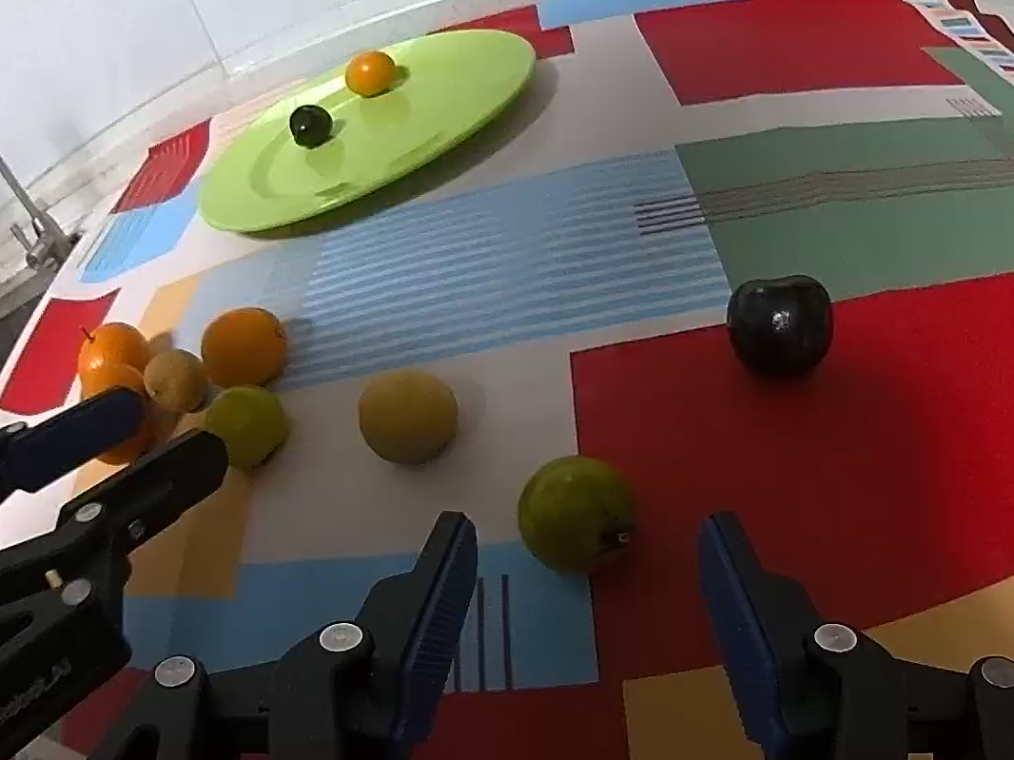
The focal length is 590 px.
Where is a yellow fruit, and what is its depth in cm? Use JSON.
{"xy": [405, 411], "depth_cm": 15.6}
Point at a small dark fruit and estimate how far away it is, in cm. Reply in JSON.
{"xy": [775, 321], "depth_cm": 15.0}
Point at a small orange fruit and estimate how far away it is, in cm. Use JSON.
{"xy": [368, 76], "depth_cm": 33.4}
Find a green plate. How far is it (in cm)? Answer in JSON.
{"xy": [458, 80], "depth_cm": 32.6}
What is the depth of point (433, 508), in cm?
15.8
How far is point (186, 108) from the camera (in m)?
0.39
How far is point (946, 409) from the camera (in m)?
0.15
